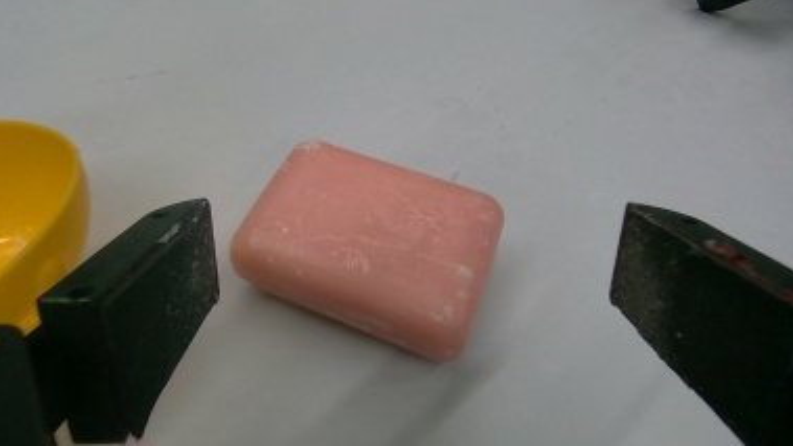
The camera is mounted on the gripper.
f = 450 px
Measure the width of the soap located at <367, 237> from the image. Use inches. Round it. 2 in
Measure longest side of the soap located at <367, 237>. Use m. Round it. 0.07 m
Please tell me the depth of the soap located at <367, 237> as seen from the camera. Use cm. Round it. 14 cm
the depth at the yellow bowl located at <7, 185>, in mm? 135 mm
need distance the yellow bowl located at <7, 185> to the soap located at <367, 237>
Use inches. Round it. 4 in
